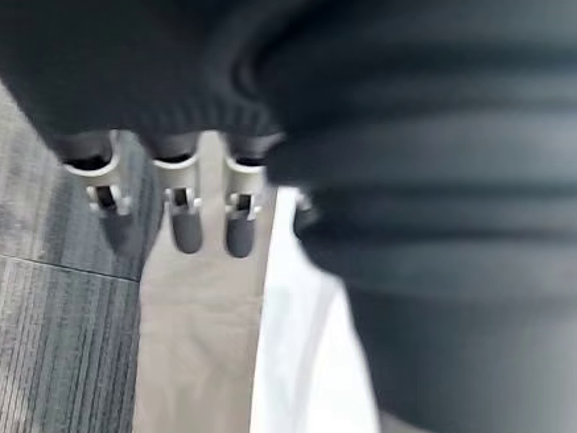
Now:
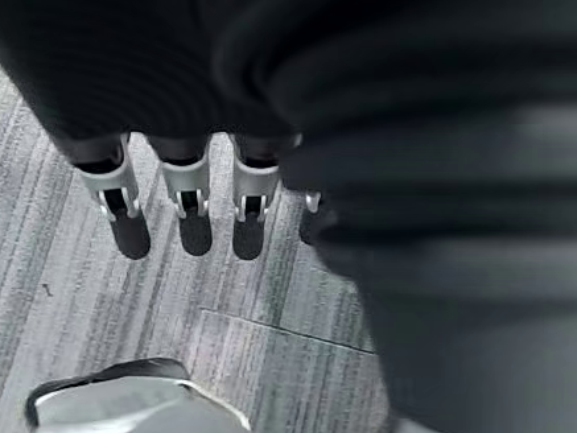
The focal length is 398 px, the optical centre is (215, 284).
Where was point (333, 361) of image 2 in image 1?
[115, 292]
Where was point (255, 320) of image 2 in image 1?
[35, 259]
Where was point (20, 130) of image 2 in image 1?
out of view
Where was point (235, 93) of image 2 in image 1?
on the gripper
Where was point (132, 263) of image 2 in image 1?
out of view
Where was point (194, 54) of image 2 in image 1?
on the gripper
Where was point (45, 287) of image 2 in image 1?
out of view
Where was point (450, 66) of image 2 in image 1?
on the gripper
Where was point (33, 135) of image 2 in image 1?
out of view
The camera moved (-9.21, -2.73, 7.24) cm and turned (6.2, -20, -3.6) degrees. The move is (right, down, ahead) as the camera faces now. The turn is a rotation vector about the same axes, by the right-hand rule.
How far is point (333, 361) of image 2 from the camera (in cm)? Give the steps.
Match in image 1: (115, 292)
Lens distortion: small
Corrected for the turn = (115, 292) rotated by (-6.2, 20, 3.6) degrees = (254, 333)
Disparity in x = 254 − 333 = -79 px
Pixels from centre = 254 − 215 = 39 px
Depth = (focal length × move right − pixels from centre × move ahead) ÷ disparity = (398 × (-9.21) − 39 × 7.24) ÷ (-79) = (-3665.58 − 282.36) ÷ (-79) = -3947.94 ÷ (-79) = 50.0 cm
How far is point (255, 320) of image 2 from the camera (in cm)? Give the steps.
Match in image 1: (35, 259)
Lens distortion: small
Corrected for the turn = (35, 259) rotated by (-6.2, 20, 3.6) degrees = (185, 297)
Disparity in x = 185 − 255 = -70 px
Pixels from centre = 185 − 215 = -30 px
Depth = (focal length × move right − pixels from centre × move ahead) ÷ disparity = (398 × (-9.21) − (-30) × 7.24) ÷ (-70) = (-3665.58 − (-217.2)) ÷ (-70) = -3448.38 ÷ (-70) = 49.3 cm
